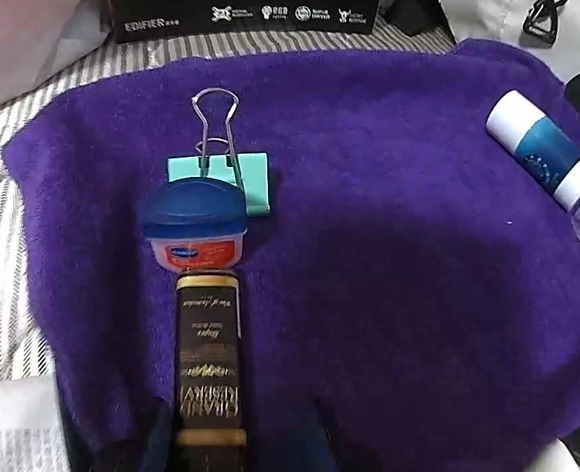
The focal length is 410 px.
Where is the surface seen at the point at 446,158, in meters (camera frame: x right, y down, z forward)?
(0.090, -0.046, 0.222)

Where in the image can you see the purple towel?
(378,240)

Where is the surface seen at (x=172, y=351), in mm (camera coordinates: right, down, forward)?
(-41, 40, 137)

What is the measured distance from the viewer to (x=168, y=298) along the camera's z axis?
0.489 feet

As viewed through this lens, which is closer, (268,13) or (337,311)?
(337,311)

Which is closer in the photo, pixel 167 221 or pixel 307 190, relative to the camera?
pixel 167 221

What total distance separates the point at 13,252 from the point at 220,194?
106mm

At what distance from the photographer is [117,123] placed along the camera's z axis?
0.179 m

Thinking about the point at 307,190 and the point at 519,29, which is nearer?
the point at 307,190

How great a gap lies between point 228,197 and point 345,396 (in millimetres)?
80

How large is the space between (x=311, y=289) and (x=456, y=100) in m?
0.176

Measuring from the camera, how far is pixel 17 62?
0.204m

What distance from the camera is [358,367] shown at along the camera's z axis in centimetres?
14.3

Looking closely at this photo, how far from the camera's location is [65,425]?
3.54 inches

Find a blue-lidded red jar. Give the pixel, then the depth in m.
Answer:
(193, 231), 0.134 m

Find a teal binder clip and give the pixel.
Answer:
[220,167]

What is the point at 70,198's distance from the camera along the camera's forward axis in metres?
0.140

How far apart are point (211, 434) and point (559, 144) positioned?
0.785 feet

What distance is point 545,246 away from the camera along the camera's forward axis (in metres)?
0.196

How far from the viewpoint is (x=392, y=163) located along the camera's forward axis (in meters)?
0.211
